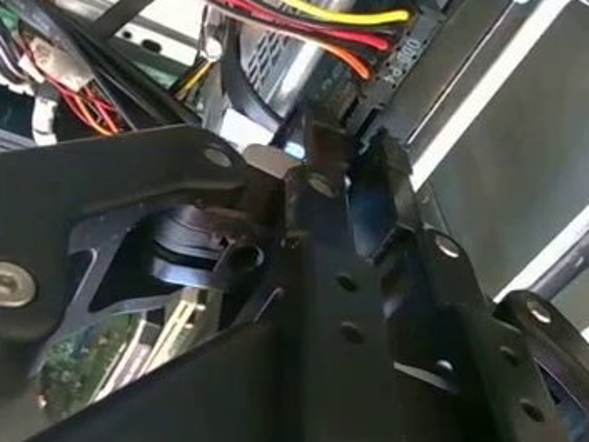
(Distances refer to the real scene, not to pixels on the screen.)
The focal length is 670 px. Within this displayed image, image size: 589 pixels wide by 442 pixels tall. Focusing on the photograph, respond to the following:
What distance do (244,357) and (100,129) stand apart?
0.19 meters

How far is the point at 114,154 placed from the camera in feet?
0.32

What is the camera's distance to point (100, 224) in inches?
3.54

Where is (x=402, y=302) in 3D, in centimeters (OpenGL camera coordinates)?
(1.9, -1.4, -11.4)

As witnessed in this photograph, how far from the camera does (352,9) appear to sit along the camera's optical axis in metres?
0.14

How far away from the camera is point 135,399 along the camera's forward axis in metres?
0.07

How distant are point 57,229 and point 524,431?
6.1 centimetres

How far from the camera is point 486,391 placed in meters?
0.08

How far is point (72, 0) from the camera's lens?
11.09 inches

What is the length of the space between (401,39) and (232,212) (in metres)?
0.05

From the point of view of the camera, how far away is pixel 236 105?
168 millimetres

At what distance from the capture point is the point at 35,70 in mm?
232

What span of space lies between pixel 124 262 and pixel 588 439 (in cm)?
7.7

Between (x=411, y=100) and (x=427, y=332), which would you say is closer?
(x=427, y=332)

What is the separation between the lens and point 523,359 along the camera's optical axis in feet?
0.30

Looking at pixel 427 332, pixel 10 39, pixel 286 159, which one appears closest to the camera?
pixel 427 332

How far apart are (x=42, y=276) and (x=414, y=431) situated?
1.87 inches

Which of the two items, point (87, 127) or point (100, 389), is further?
point (100, 389)

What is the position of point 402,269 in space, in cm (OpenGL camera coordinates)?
(1.9, -0.9, -11.9)

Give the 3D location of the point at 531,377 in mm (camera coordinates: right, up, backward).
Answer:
(32, -21, -89)

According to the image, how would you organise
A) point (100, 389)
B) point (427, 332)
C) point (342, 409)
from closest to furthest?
point (342, 409), point (427, 332), point (100, 389)

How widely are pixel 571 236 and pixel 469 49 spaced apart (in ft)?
0.19

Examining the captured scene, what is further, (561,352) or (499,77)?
(499,77)
